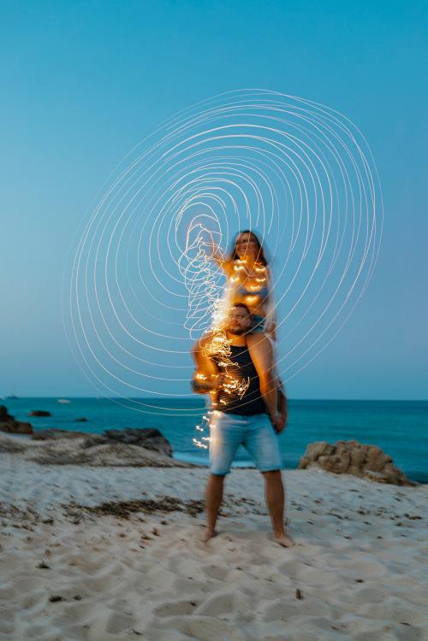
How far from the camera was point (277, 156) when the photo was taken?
20.6ft

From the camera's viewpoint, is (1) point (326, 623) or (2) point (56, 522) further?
(2) point (56, 522)

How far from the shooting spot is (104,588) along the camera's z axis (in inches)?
146

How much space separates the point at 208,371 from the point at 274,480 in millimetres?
1038

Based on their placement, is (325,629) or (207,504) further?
(207,504)

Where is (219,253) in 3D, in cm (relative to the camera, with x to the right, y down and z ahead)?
(5, -60, 518)

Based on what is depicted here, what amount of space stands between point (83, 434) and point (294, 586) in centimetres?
1355

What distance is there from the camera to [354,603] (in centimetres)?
354

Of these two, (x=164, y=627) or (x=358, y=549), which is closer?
(x=164, y=627)

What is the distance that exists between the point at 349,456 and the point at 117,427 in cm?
4077

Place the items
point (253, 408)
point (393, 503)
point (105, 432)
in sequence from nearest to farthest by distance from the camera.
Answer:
1. point (253, 408)
2. point (393, 503)
3. point (105, 432)

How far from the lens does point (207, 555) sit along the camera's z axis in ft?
14.6

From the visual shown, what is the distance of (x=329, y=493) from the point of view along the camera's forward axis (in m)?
7.84

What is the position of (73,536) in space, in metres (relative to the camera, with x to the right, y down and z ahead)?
(-1.19, 1.82, 4.92)

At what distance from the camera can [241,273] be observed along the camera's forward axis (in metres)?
4.91

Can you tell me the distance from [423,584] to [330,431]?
4883 cm

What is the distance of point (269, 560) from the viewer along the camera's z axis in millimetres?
4375

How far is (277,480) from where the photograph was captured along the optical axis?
15.6ft

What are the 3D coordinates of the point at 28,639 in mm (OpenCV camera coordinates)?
(-920, 1588, 2898)

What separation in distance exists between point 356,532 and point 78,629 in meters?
3.23

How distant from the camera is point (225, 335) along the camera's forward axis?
483 cm

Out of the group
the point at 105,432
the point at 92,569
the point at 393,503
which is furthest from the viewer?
the point at 105,432

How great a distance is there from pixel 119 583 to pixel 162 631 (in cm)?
80
